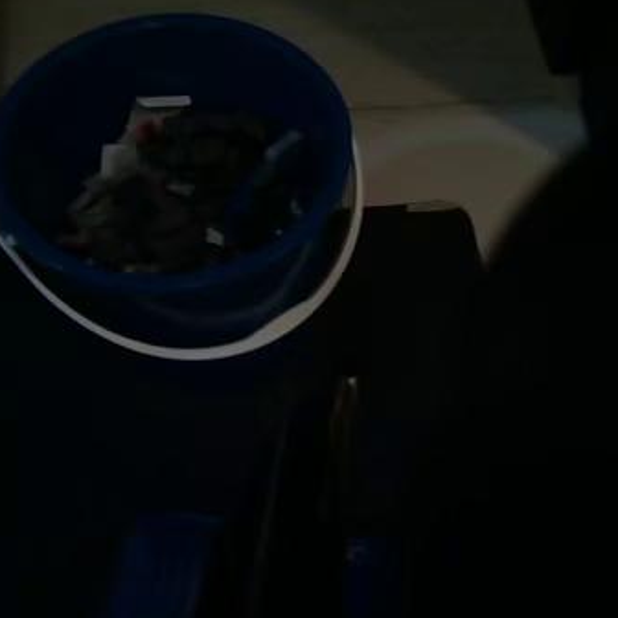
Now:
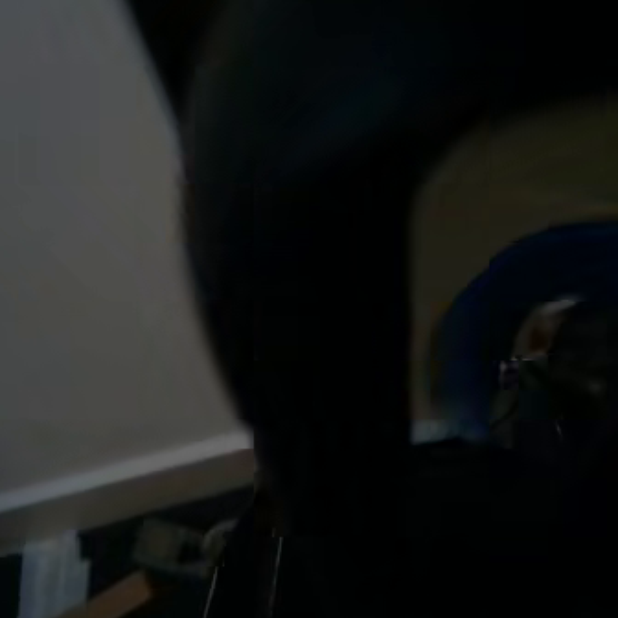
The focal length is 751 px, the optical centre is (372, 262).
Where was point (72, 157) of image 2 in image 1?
out of view
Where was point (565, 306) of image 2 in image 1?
[176, 102]
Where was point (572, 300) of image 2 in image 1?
[185, 98]
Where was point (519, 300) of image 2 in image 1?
[123, 87]
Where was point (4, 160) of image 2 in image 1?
out of view
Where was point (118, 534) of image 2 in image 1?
out of view
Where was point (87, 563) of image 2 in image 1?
out of view
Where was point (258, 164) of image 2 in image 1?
out of view
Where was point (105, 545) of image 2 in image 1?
out of view
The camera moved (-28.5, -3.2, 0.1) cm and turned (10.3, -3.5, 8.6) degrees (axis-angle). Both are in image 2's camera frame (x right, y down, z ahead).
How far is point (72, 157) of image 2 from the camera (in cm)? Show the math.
Match in image 1: out of view, so can't triangulate
Depth by eye ≈ 44.0 cm
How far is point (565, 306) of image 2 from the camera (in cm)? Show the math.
Match in image 1: (176, 102)
Lens distortion: small
Without the rotation = (176, 102) rotated by (-10.3, 3.5, -8.6) degrees = (216, 267)
Shift in x = 216 − 565 = -349 px
Pixels from centre = 216 − 372 = -156 px
Depth = (focal length × move right − pixels from centre × move ahead) ÷ shift = (751 × (-28.5) − (-156) × 0.1) ÷ (-349) = (-21403.5 − (-15.6)) ÷ (-349) = -21387.9 ÷ (-349) = 61.3 cm
